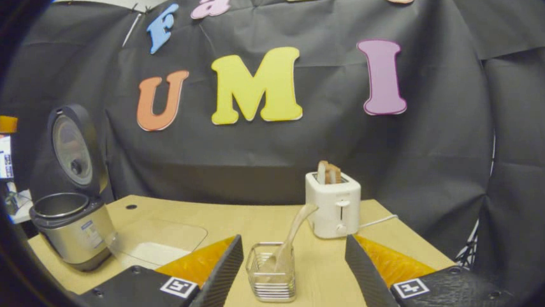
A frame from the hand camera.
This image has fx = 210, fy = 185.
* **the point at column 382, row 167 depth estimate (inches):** 26.7
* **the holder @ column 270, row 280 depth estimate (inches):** 9.4
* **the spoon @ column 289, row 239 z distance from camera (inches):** 11.8
